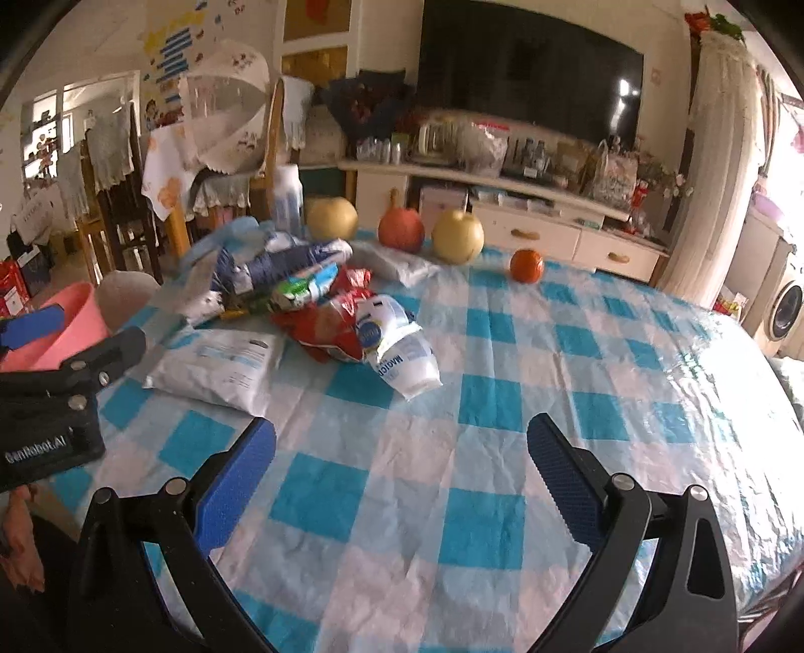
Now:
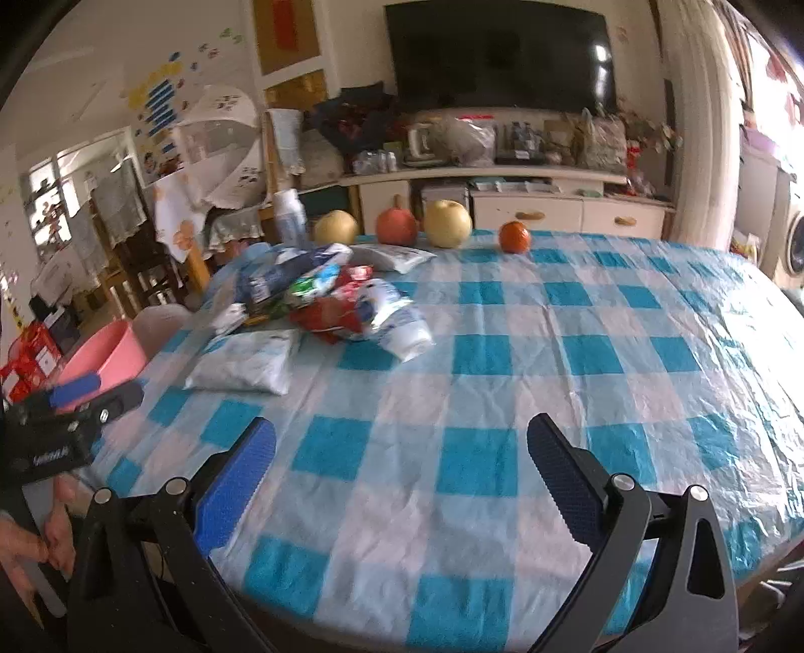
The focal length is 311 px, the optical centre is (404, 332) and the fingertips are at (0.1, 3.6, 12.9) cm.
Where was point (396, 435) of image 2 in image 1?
[395, 493]
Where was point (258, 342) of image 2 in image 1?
[234, 346]
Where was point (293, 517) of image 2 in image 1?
[273, 578]
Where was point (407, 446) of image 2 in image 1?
[407, 508]
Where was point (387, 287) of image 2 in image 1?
[395, 307]
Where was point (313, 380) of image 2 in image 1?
[296, 406]
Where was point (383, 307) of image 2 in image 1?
[390, 332]
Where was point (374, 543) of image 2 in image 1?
[369, 614]
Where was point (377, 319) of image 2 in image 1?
[382, 346]
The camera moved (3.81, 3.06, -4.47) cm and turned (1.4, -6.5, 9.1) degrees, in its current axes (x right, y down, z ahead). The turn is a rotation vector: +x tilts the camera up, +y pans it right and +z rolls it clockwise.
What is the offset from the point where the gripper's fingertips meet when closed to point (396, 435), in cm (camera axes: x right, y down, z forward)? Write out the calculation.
In image 1: (395, 493)
Lens distortion: too large to triangulate
Depth ~ 22.7 cm
Right of the camera ~ -0.6 cm
Down from the camera ~ 7.8 cm
From the fingertips = (right, down, depth) - fingertips = (-0.6, 7.8, 22.7) - (0.1, 3.6, 12.9) = (-0.7, 4.2, 9.8) cm
Would the fingertips close on that exact spot? no
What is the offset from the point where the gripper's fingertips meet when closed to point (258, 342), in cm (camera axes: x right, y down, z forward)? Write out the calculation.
In image 1: (234, 346)
Lens distortion: too large to triangulate
Depth ~ 31.4 cm
Right of the camera ~ -16.0 cm
Down from the camera ~ 1.0 cm
From the fingertips = (right, down, depth) - fingertips = (-16.0, 1.0, 31.4) - (0.1, 3.6, 12.9) = (-16.1, -2.6, 18.5) cm
Would the fingertips close on that exact spot? no
